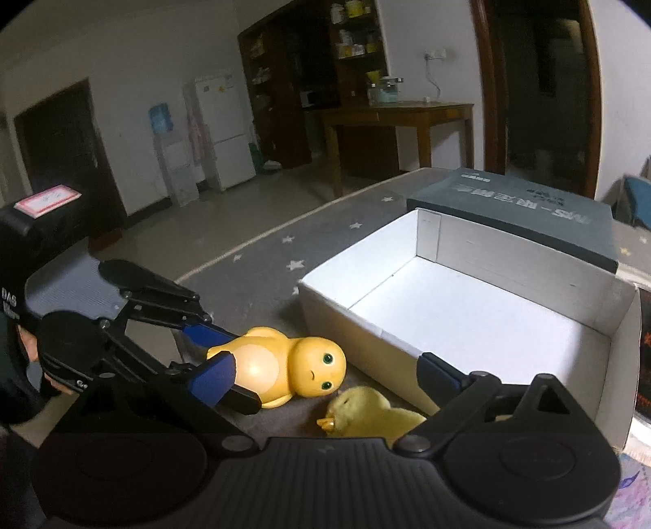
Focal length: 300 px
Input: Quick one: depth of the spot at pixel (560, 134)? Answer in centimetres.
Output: 225.9cm
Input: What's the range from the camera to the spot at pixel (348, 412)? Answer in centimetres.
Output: 17.1cm
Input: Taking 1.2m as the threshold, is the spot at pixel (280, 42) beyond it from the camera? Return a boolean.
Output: True
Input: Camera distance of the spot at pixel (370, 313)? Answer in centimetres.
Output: 30.6cm
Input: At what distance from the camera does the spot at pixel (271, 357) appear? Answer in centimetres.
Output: 18.8cm
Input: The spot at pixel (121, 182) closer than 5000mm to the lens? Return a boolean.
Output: True
